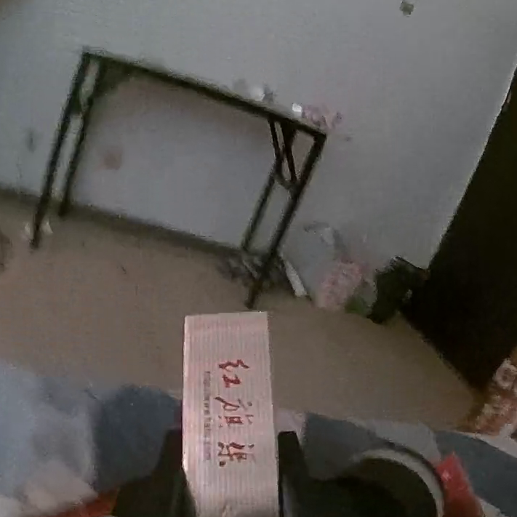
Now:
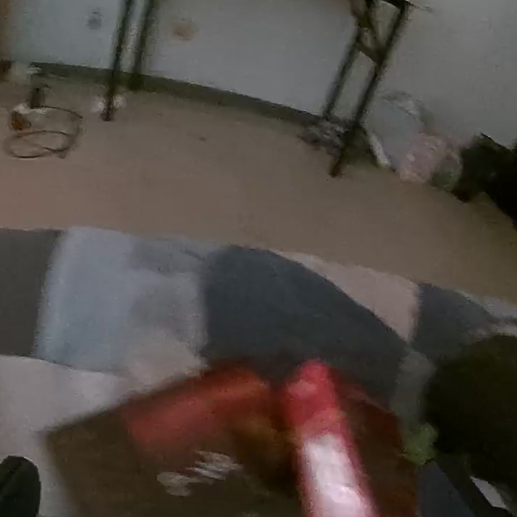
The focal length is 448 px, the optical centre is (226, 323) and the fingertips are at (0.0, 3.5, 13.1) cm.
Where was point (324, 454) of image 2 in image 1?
out of view
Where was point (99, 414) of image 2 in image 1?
out of view
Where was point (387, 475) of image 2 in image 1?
out of view
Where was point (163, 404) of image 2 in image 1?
out of view
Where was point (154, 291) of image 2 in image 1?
[53, 426]
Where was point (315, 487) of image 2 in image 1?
out of view
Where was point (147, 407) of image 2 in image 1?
out of view
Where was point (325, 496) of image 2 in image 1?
out of view
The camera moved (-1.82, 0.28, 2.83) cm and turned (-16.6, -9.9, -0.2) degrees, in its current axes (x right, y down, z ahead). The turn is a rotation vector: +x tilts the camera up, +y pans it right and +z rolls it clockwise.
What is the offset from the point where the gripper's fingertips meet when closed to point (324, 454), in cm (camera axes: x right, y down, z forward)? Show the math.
In image 1: out of view, so can't triangulate
Estimated depth: about 14.6 cm
Right of the camera: about 3.4 cm
Down from the camera: about 4.5 cm
Offset = (right, down, depth) - fingertips = (3.4, 4.5, 14.6) - (0.0, 3.5, 13.1) = (3.4, 1.0, 1.5) cm
Would the fingertips close on that exact spot? maybe
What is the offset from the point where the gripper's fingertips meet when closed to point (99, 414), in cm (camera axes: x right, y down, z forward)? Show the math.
In image 1: out of view, so can't triangulate
Estimated depth: about 15.4 cm
Right of the camera: about -4.5 cm
Down from the camera: about 3.3 cm
Offset = (right, down, depth) - fingertips = (-4.5, 3.3, 15.4) - (0.0, 3.5, 13.1) = (-4.5, -0.2, 2.3) cm
Would the fingertips close on that exact spot? no
